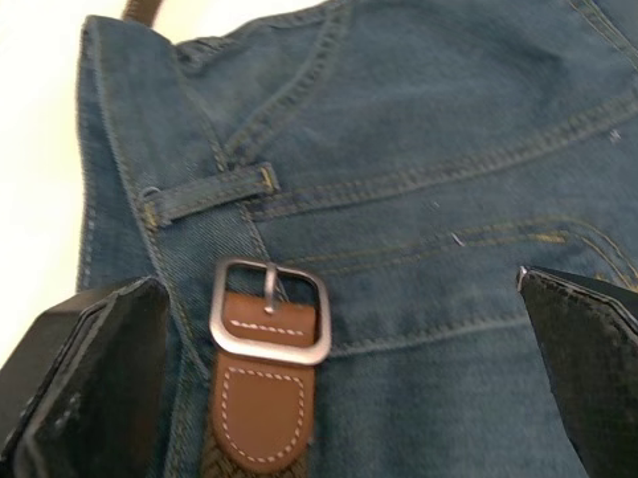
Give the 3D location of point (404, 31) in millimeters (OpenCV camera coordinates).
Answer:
(37, -91, 227)

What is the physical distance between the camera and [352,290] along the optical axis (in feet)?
0.562

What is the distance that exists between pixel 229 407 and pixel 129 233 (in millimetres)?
62

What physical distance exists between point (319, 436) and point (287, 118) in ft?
0.381

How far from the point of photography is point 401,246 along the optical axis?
0.181 m

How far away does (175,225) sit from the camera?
0.159 m

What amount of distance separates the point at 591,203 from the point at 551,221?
0.73 inches

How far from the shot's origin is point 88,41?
18.8cm

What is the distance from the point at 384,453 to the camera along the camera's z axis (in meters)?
0.142

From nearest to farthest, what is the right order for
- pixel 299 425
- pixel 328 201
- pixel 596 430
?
pixel 596 430, pixel 299 425, pixel 328 201

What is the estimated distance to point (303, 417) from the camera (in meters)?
0.131

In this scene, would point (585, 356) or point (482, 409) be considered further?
point (482, 409)

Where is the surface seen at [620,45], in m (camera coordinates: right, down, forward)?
(0.131, -0.084, 0.224)

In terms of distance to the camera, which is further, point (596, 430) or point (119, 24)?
point (119, 24)

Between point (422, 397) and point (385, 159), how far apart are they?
0.088 m

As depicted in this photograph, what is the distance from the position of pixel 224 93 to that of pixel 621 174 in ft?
0.513

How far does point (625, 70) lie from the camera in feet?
0.718

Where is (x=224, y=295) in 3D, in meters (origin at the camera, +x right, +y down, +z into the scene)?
(-0.027, 0.016, 0.147)

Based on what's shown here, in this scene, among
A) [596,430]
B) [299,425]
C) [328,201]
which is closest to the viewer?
[596,430]

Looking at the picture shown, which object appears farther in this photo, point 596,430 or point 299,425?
point 299,425

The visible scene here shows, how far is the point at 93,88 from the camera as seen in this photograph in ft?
0.607

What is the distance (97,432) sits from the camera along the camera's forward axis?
6.5 centimetres

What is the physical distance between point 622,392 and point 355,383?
0.090 meters
